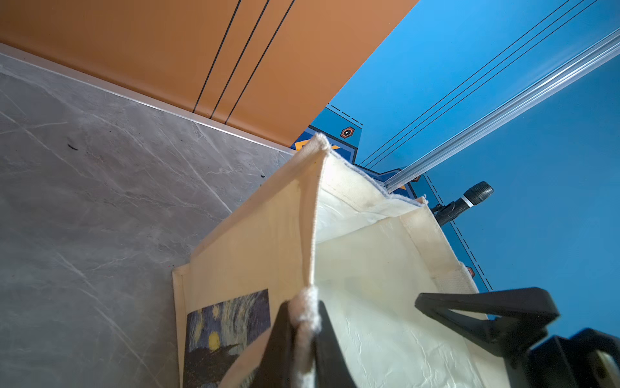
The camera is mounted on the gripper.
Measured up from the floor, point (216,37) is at 14.4 centimetres.
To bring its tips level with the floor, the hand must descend 26.3 centimetres.
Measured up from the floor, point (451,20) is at 43.8 centimetres.
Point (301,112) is 9.4 centimetres above the floor.
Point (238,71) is 10.9 centimetres above the floor.
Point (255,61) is 14.3 centimetres above the floor.
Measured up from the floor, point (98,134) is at 0.0 centimetres.
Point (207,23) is 15.7 centimetres above the floor.
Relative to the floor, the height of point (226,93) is 5.3 centimetres.
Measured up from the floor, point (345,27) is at 29.0 centimetres.
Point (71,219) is 0.0 centimetres above the floor.
